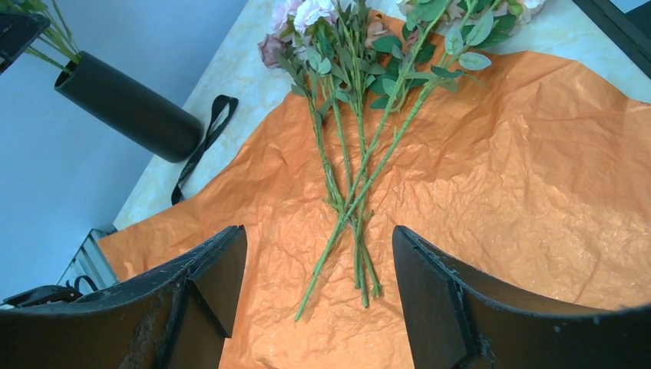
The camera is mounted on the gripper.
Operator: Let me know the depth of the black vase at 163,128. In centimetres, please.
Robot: 57.3 centimetres
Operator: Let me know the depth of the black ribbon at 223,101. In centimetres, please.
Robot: 60.3 centimetres
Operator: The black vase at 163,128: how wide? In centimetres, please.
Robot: 8.3 centimetres
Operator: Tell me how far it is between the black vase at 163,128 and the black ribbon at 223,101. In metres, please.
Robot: 0.112 metres
